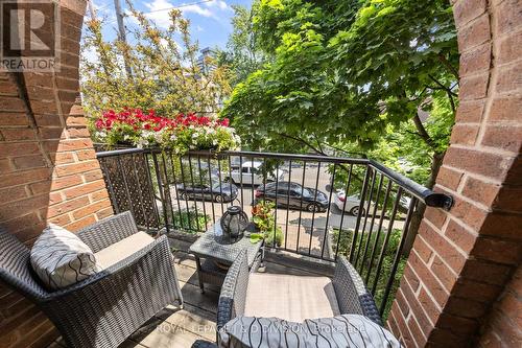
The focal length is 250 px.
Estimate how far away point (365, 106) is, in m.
2.81
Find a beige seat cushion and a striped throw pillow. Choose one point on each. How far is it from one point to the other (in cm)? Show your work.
Beige seat cushion: pixel (290, 297), depth ≈ 145.6 cm
Striped throw pillow: pixel (62, 258), depth ≈ 123.2 cm
Difference across the image ≈ 119.1 cm
Depth difference = 145.6 − 123.2 = 22.4 cm
Distance = √(difference across the image² + depth difference²) = √(119.1² + 22.4²) = 121.2 cm
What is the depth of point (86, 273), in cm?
128.2
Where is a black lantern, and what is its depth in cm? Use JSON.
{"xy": [234, 224], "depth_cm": 193.5}
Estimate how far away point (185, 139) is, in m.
2.26
